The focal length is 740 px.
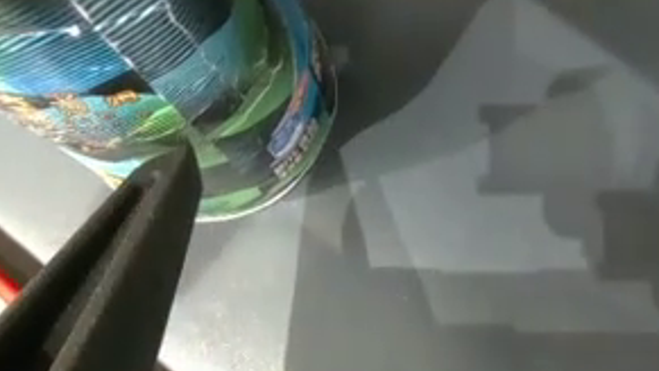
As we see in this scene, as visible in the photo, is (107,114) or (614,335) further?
(614,335)

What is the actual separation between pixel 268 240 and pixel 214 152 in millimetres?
60

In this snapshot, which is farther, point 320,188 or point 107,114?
point 320,188

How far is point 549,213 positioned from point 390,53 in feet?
0.226

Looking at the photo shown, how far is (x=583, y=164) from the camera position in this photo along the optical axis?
0.211 meters

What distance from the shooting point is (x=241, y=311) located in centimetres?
21.0

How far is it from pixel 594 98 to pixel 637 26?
0.029 m

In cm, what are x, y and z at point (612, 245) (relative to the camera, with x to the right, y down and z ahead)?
(8.1, 1.7, 20.3)

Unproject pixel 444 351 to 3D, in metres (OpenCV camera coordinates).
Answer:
(0.032, 0.046, 0.200)

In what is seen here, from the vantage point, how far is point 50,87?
12.2 centimetres

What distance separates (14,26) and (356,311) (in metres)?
0.125

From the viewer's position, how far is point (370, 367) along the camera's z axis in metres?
0.202

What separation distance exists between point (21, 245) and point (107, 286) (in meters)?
0.138

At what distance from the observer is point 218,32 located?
13.5 centimetres

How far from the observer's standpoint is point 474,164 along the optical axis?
21.4cm

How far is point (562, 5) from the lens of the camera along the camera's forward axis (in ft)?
0.740

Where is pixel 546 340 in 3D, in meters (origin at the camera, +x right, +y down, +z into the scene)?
(0.060, 0.043, 0.198)

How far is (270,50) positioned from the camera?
0.516 ft

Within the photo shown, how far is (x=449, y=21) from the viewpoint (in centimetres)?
22.8

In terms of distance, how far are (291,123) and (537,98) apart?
0.270ft

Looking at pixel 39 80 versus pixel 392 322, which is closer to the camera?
pixel 39 80
